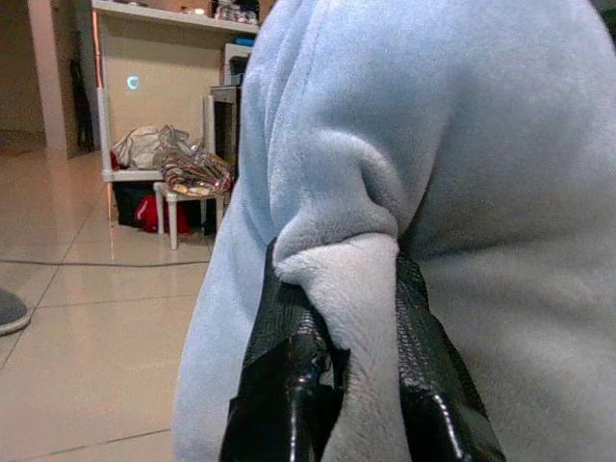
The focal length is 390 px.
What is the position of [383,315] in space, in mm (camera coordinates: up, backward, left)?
(-13, -61, -11)

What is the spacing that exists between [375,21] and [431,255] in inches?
2.07

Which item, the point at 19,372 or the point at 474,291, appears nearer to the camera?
the point at 474,291

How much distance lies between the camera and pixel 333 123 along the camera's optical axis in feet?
0.242

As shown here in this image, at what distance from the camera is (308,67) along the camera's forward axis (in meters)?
0.081

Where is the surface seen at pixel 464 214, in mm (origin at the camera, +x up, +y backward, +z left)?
(3, -87, -34)

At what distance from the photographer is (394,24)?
71mm

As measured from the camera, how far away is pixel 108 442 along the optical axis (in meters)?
0.809

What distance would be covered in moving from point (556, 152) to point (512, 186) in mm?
10

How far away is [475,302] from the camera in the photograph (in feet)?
0.286

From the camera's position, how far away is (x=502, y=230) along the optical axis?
0.290 ft

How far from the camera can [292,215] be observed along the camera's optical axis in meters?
0.075

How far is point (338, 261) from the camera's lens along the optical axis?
0.064 meters

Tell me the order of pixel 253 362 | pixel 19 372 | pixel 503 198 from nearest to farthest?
pixel 253 362, pixel 503 198, pixel 19 372

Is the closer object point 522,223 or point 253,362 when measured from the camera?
point 253,362

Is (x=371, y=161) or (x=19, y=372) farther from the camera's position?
(x=19, y=372)

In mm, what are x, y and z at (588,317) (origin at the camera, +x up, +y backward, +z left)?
(-22, -96, -68)

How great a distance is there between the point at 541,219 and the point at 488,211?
13 mm

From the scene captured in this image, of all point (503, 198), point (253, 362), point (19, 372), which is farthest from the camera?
point (19, 372)

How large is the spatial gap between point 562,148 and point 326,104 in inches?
1.95

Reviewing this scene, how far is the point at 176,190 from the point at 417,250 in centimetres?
117.1

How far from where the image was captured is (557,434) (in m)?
0.089

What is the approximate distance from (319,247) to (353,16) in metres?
0.047
